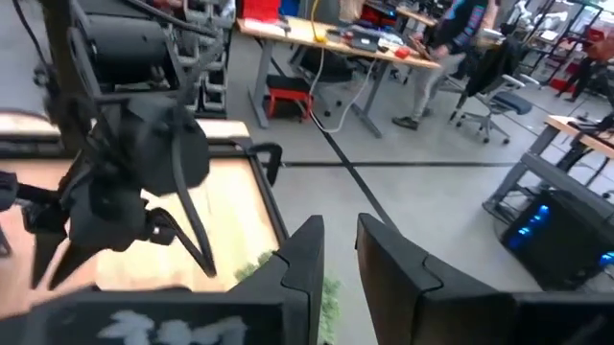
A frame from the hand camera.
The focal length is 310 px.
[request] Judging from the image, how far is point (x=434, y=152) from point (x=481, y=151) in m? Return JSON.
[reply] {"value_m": 0.771}
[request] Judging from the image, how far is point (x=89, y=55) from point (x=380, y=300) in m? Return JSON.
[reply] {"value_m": 0.291}
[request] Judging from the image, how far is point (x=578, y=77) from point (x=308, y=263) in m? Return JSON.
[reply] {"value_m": 5.990}
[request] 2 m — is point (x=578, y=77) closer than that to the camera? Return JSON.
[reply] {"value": false}
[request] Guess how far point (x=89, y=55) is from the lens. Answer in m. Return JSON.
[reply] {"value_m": 0.251}
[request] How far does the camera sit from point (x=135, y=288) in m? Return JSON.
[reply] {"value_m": 0.469}
